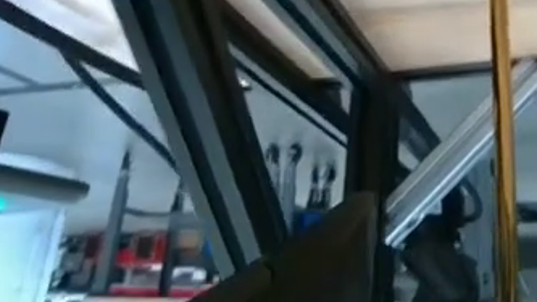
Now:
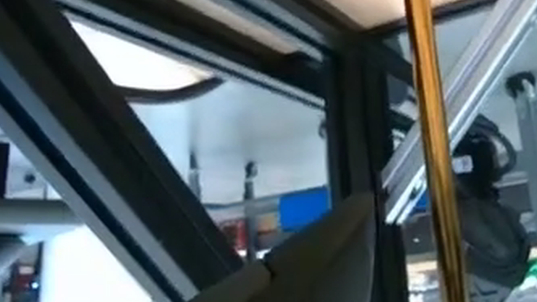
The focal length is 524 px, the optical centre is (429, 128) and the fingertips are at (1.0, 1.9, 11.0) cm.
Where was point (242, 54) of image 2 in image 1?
[281, 71]
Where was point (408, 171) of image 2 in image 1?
[411, 202]
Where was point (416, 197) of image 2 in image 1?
[412, 227]
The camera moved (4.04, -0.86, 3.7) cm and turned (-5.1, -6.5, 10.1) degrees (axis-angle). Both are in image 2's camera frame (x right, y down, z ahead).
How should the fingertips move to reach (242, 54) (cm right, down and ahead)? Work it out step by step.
Same point in image 1: (281, 71)
Lens distortion: small
With the camera's turn undone = (281, 71) rotated by (5.1, 6.5, -10.1) degrees = (330, 47)
Parallax in x = 330 - 242 = 88 px
Pixels from centre = 330 - 429 = -99 px
Depth = (focal length × move right - pixels from centre × move ahead) / parallax = (524 × 4.04 - (-99) × 3.7) / 88 = (2116.96 - (-366.3)) / 88 = 2483.26 / 88 = 28.2 cm
Right of the camera = (x - centre x) × depth / focal length = (242 - 429) × 28.2 / 524 = -10.1 cm
Down from the camera = (y - centre y) × depth / focal length = (54 - 128) × 28.2 / 524 = -4.0 cm
From the fingertips = (right, down, depth) - fingertips = (-10.1, -4.0, 28.2) - (1.0, 1.9, 11.0) = (-11.1, -5.9, 17.2) cm
Between the fingers? no
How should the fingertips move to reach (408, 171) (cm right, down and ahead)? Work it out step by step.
Same point in image 1: (411, 202)
Lens distortion: small
With the camera's turn undone = (411, 202) rotated by (5.1, 6.5, -10.1) degrees = (479, 152)
Parallax in x = 479 - 408 = 71 px
Pixels from centre = 479 - 429 = 50 px
Depth = (focal length × move right - pixels from centre × move ahead) / parallax = (524 × 4.04 - 50 × 3.7) / 71 = (2116.96 - 185) / 71 = 1931.96 / 71 = 27.2 cm
Right of the camera = (x - centre x) × depth / focal length = (408 - 429) × 27.2 / 524 = -1.1 cm
Down from the camera = (y - centre y) × depth / focal length = (171 - 128) × 27.2 / 524 = 2.2 cm
From the fingertips = (right, down, depth) - fingertips = (-1.1, 2.2, 27.2) - (1.0, 1.9, 11.0) = (-2.1, 0.3, 16.2) cm
Between the fingers? no
